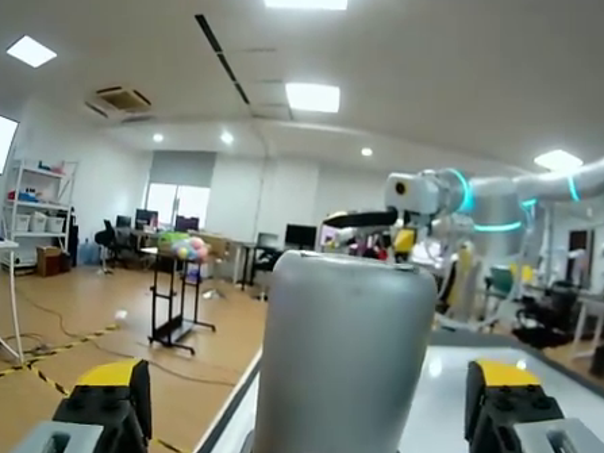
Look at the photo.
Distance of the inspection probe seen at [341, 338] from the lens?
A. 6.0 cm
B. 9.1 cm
A

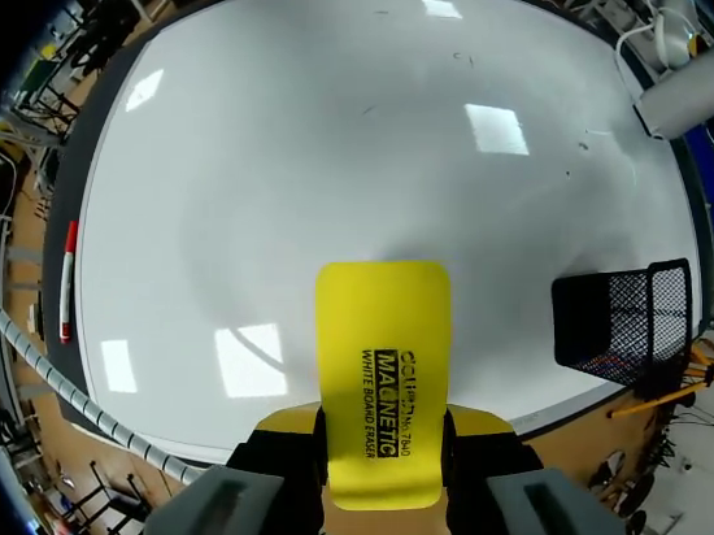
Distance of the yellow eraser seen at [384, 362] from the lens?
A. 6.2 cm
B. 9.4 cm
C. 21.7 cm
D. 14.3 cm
B

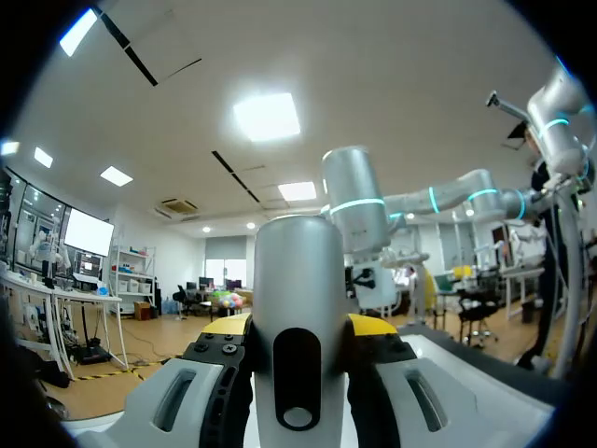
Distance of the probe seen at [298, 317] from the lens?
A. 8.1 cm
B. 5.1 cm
A

